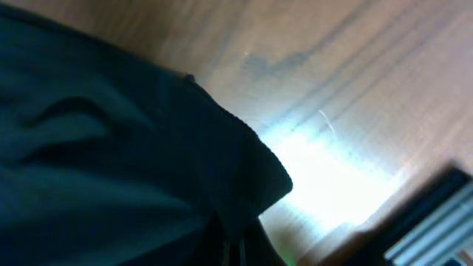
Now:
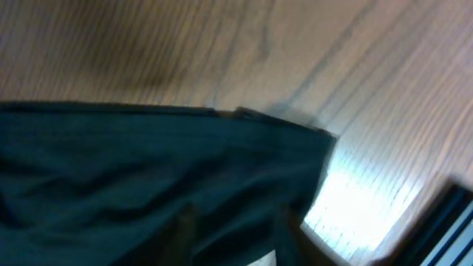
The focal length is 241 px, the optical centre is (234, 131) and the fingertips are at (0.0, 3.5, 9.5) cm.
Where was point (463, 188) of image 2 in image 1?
[463, 172]
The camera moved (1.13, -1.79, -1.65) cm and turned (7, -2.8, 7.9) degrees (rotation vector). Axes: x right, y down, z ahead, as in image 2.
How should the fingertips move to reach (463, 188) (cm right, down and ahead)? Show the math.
Match in image 1: (463, 172)
Lens distortion: small
Corrected for the turn = (463, 172) rotated by (-7, 2.8, -7.9) degrees = (498, 170)
Shift in x = 498 − 463 = 35 px
Pixels from centre = 498 − 234 = 264 px
Depth = (focal length × move right − pixels from centre × move ahead) / shift = (241 × 1.13 − 264 × (-1.65)) / 35 = (272.33 − (-435.6)) / 35 = 707.93 / 35 = 20.2 cm
Right of the camera ≈ 19.5 cm
Down from the camera ≈ 4.8 cm
Offset = (right, down, depth) − fingertips = (19.5, 4.8, 20.2) − (0.0, 3.5, 9.5) = (19.5, 1.3, 10.7) cm
Between the fingers? no
